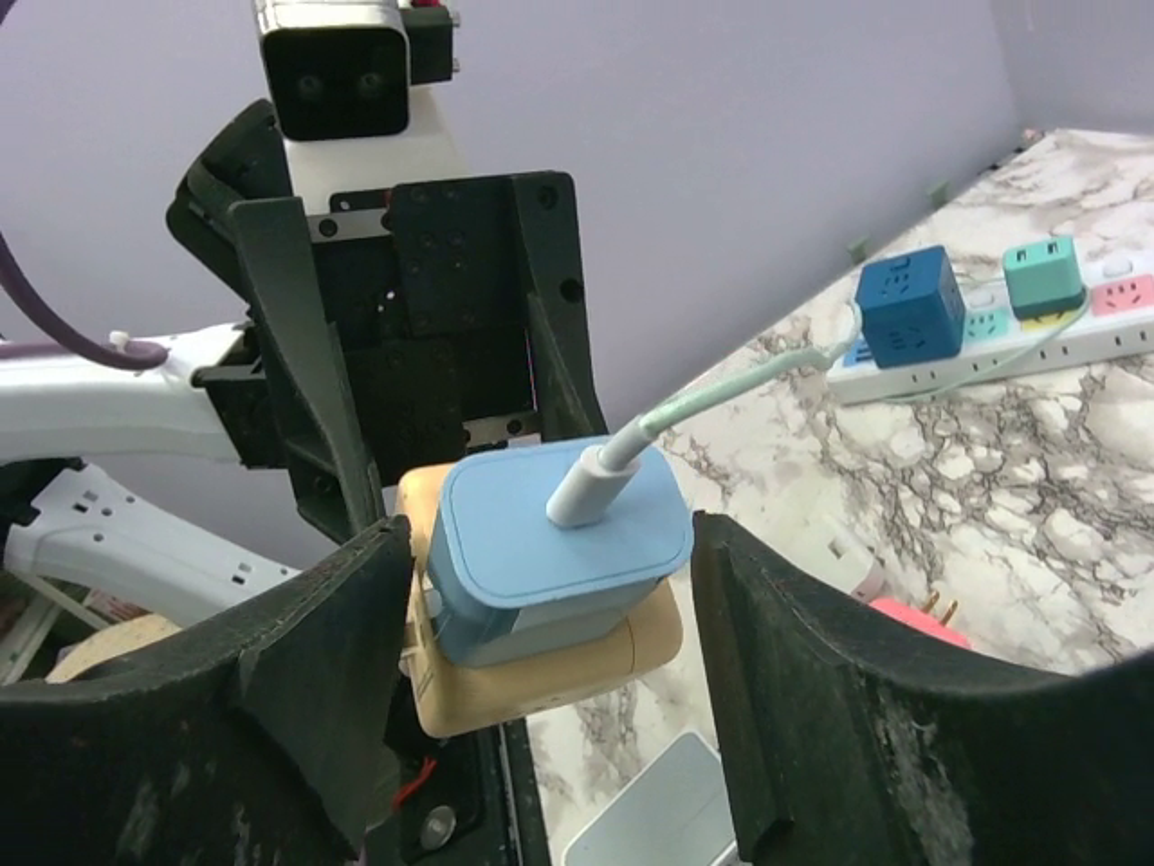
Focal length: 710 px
<question>Suppose a person claims the beige cube socket is closer to the lens than the dark blue cube @ (907, 296). Is that person right or wrong?</question>
<answer>right</answer>
<question>Using screen coordinates where y increases downward, is the dy needed to move a cursor from the white power strip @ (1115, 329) to the beige cube socket negative or positive?</question>
<answer>positive</answer>
<question>To drag a cursor across this photo from the dark blue cube @ (907, 296) to the beige cube socket, which way would you move the mouse, left or right?</question>
<answer>left</answer>
<question>Which way, right or left in the camera view, would the beige cube socket need to slide to close the horizontal gap with the white power strip?</question>
<answer>right</answer>
<question>After a quarter turn clockwise, is the white power strip below or above the dark blue cube @ (907, 296)?</question>
<answer>below</answer>
<question>Comparing closeness to the camera, which of these claims is a mistake: the dark blue cube @ (907, 296) is nearer or the beige cube socket is nearer?</question>
<answer>the dark blue cube is nearer</answer>
